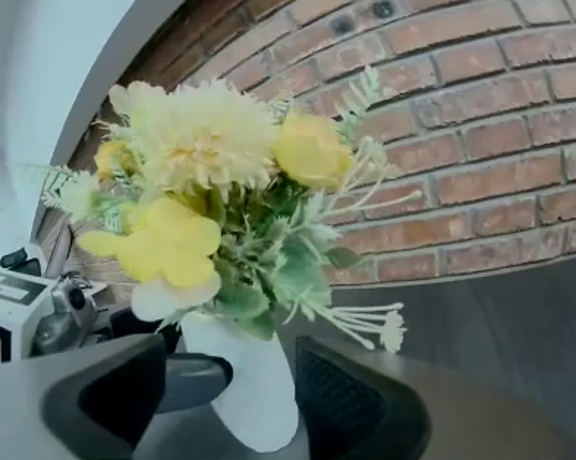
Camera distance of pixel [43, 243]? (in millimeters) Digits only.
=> 1747
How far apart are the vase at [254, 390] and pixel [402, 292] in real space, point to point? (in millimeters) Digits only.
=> 318
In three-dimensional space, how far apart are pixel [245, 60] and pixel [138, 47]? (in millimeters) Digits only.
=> 298
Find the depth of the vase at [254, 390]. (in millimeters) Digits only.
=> 153
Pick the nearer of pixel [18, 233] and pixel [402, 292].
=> pixel [402, 292]
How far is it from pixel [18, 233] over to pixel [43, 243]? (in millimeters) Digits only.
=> 1059
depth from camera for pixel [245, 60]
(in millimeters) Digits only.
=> 363
